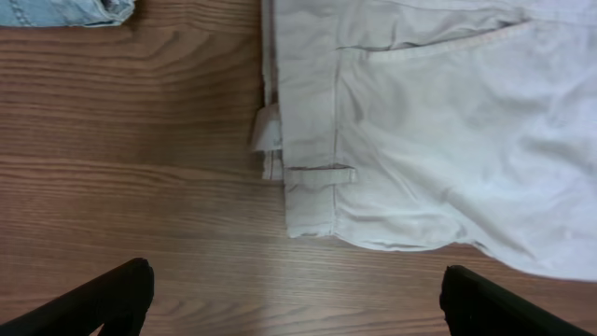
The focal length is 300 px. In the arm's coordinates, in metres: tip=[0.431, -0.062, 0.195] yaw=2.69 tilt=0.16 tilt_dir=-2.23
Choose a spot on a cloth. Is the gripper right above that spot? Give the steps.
Cloth: at (438, 89)
Where the gripper would land: (292, 141)
Gap right in the picture ≈ 0.133 m
Gap up in the picture ≈ 0.049 m
Picture right, in the arm's axes = (cos(yaw), sin(yaw)) = (cos(2.69), sin(2.69)) = (-0.900, 0.436)
Picture up, in the arm's axes = (-sin(yaw), cos(yaw)) = (-0.436, -0.900)
Move = gap right × picture right + gap up × picture up = 0.133 × (-0.900, 0.436) + 0.049 × (-0.436, -0.900) = (-0.141, 0.014) m
Target = tip + move = (0.431, -0.062) + (-0.141, 0.014) = (0.290, -0.048) m
Length of the move = √((-0.141)² + 0.014²) = 0.142 m
Lined up (within 0.02 m)? 0.142 ≥ 0.02, so no
